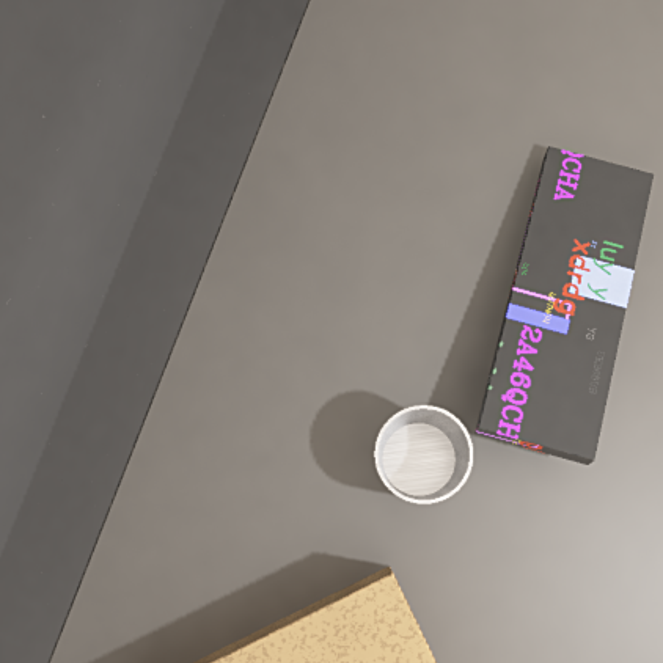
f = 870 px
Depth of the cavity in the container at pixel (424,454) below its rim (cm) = 5.6 centimeters
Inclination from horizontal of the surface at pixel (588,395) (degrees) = 10°
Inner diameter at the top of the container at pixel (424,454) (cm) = 5.7 centimeters
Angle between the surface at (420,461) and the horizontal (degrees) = 0°
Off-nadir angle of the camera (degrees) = 12°
